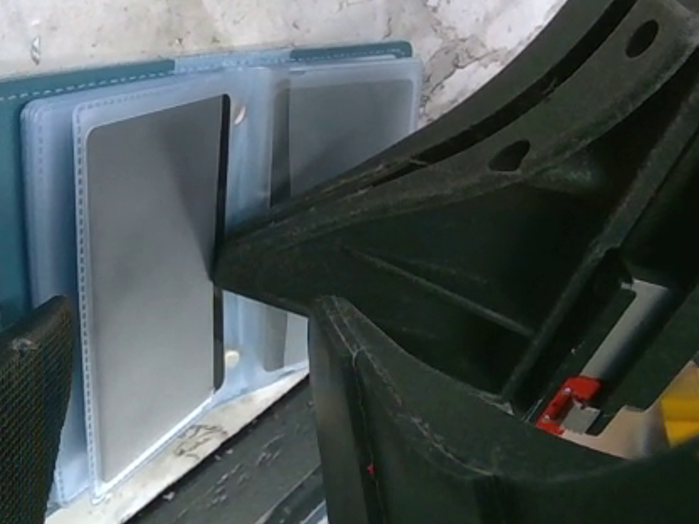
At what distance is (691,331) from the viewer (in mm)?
167

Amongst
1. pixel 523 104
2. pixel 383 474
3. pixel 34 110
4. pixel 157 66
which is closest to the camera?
pixel 383 474

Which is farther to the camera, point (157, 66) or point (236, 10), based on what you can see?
point (236, 10)

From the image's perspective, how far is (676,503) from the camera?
1.61 inches

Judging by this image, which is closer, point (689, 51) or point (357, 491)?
point (357, 491)

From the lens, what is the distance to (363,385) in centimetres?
10.1

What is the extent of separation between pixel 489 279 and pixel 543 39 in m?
0.059

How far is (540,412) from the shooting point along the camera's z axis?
0.609 feet

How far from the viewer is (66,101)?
132 millimetres

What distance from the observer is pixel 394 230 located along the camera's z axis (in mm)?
177

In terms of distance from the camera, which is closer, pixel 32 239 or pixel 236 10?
pixel 32 239

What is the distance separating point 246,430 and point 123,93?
13.1 cm

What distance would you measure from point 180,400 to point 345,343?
0.298 feet

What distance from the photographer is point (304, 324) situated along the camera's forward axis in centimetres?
21.9

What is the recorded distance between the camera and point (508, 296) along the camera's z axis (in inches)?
7.22

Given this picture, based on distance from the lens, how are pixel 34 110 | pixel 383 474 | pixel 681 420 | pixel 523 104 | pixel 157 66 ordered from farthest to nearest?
pixel 681 420 > pixel 523 104 > pixel 157 66 > pixel 34 110 > pixel 383 474

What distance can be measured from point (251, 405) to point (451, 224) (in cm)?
9.9

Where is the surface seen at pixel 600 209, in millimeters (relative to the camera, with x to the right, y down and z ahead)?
(52, -12, 165)

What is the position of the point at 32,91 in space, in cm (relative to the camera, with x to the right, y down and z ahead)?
(-5.9, -3.2, 12.7)

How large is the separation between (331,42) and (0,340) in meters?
0.145

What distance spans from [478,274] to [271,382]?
79mm

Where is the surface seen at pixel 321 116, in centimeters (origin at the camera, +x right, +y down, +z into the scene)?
(-0.8, -4.0, 20.2)

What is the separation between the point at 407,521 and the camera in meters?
0.079
